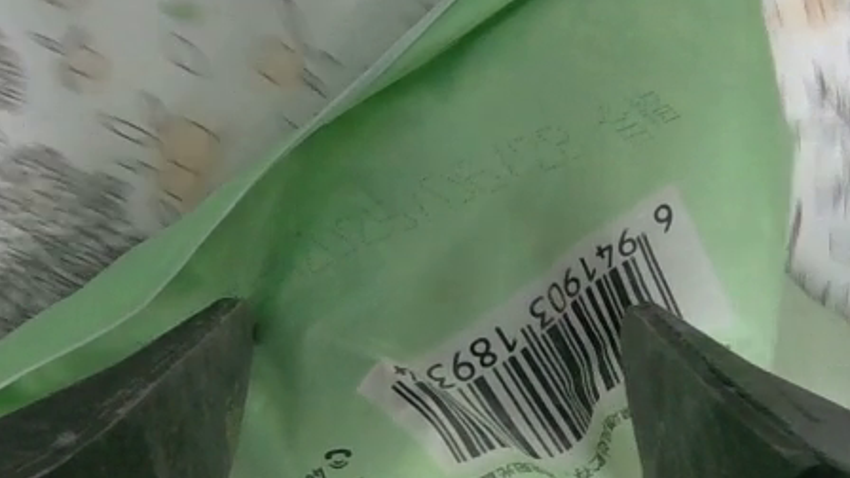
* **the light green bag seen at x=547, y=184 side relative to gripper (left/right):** right
